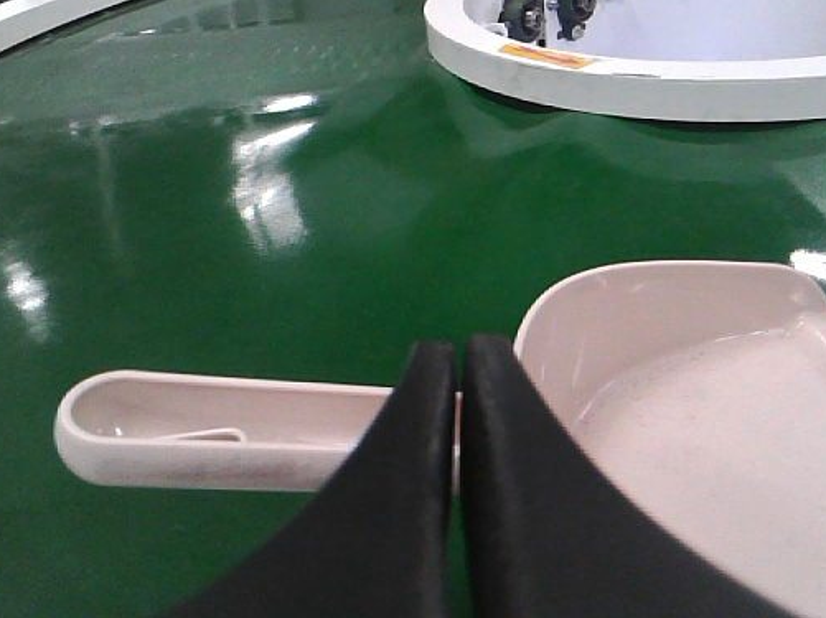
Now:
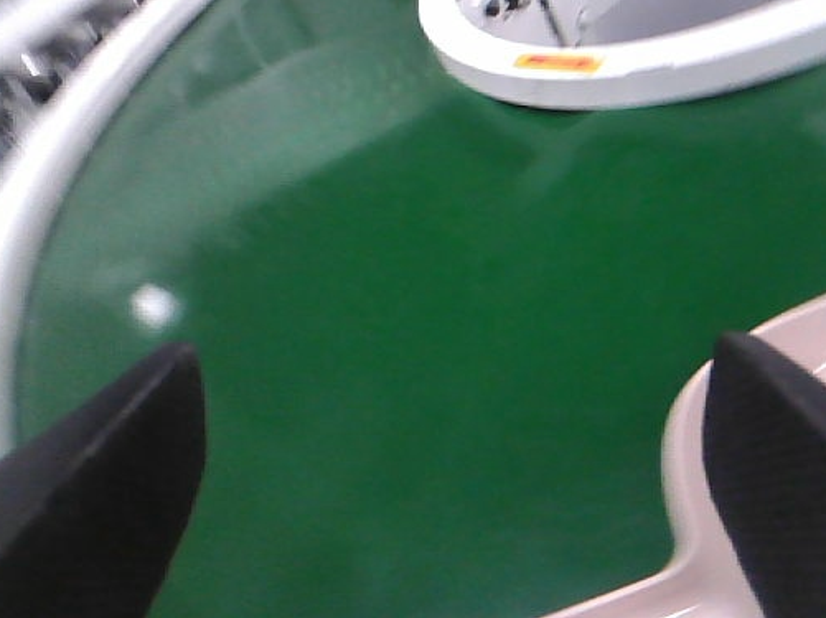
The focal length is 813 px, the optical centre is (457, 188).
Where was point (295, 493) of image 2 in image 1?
[102, 331]
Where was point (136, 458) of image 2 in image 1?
on the gripper
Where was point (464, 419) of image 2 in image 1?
[323, 308]
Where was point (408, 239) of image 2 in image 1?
[333, 164]
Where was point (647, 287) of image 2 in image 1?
[567, 246]
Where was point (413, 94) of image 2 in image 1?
[389, 68]
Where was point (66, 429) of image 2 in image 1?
on the gripper
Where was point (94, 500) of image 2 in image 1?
on the gripper
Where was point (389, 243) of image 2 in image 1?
[313, 162]
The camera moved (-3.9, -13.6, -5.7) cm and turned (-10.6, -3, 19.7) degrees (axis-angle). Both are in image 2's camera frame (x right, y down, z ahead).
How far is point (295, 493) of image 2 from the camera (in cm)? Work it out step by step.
Match in image 1: (102, 331)
Lens distortion: small
With the camera's turn undone = (102, 331) rotated by (10.6, 3, -19.7) degrees = (200, 279)
Disparity in y = 279 − 493 = -214 px
Pixels from centre = 279 − 188 = 91 px
Depth = (focal length × move down − pixels from centre × move ahead) ÷ disparity = (813 × (-13.6) − 91 × (-5.7)) ÷ (-214) = (-11056.8 − (-518.7)) ÷ (-214) = -10538.1 ÷ (-214) = 49.2 cm
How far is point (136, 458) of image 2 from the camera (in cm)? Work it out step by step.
Match in image 1: it moves with the camera, so can't triangulate
Depth by eye ≈ 9.6 cm
